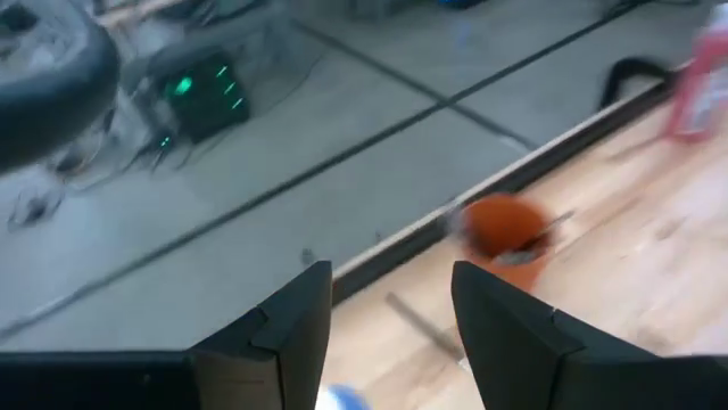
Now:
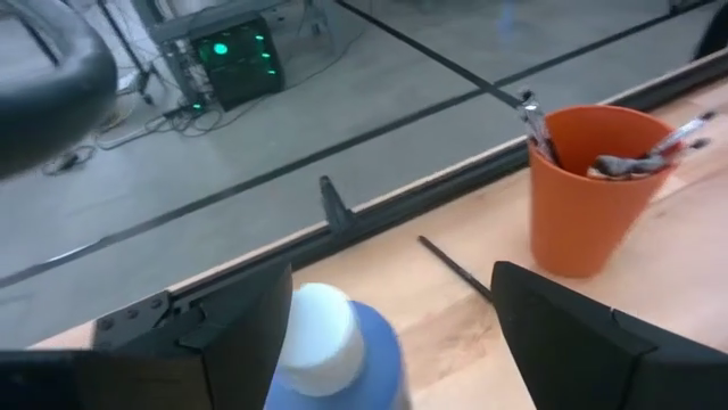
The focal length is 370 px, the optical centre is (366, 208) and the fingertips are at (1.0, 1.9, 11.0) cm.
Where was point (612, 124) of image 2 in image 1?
[507, 218]
